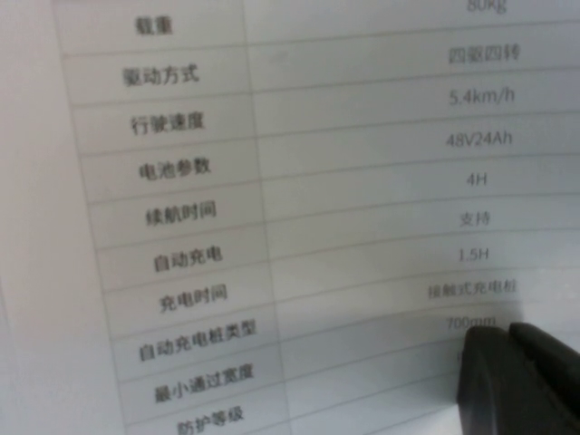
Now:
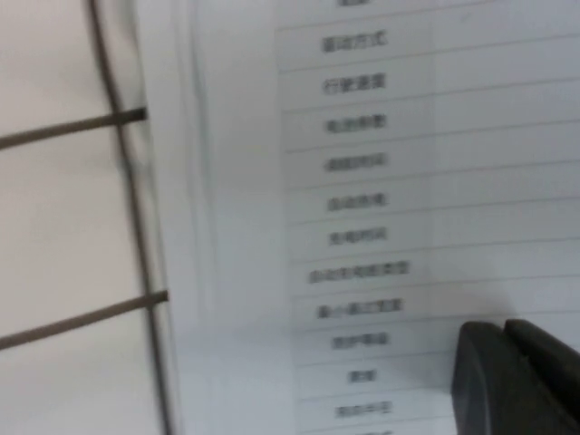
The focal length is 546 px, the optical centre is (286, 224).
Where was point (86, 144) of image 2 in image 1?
out of view
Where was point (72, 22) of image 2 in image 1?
out of view
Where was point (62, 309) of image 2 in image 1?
out of view
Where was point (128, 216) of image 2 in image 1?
out of view
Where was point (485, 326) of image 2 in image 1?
on the gripper
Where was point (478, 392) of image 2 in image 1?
on the gripper
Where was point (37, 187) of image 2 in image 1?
out of view
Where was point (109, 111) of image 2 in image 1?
out of view
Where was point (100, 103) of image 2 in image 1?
out of view
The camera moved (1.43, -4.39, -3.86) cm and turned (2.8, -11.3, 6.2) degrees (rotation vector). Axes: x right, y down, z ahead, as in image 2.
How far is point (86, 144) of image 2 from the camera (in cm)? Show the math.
In image 1: out of view, so can't triangulate
Depth by eye ≈ 14.6 cm
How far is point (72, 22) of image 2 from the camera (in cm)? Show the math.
In image 1: out of view, so can't triangulate
Depth by eye ≈ 14.3 cm
